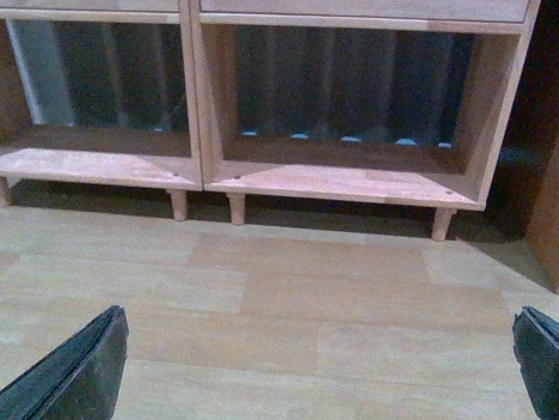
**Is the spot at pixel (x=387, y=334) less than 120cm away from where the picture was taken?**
Yep

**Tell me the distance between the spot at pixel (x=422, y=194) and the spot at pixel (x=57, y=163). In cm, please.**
87.3cm

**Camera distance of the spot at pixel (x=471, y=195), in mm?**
1045mm

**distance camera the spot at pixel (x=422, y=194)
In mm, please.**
1052mm

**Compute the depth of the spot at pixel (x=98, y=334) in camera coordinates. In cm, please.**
8.7cm

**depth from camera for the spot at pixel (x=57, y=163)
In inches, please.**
46.0in

